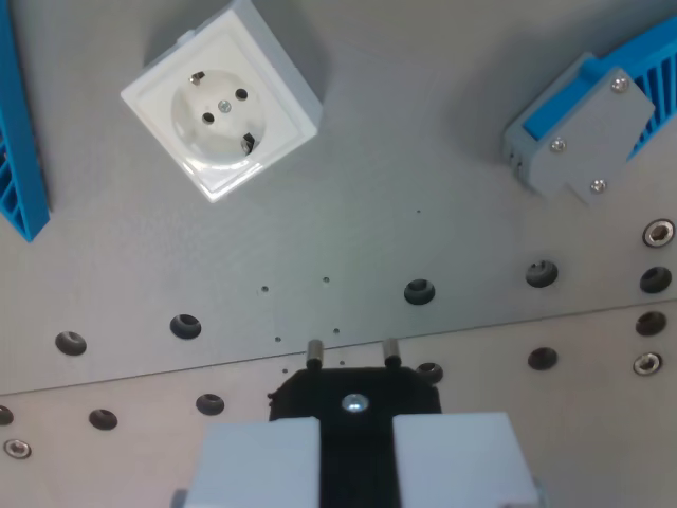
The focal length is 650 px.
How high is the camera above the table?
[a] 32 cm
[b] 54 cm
[a]
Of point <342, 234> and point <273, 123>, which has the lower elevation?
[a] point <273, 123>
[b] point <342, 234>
[b]
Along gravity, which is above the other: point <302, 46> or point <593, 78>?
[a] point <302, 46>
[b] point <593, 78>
[b]
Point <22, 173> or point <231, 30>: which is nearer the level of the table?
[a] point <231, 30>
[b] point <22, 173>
[b]
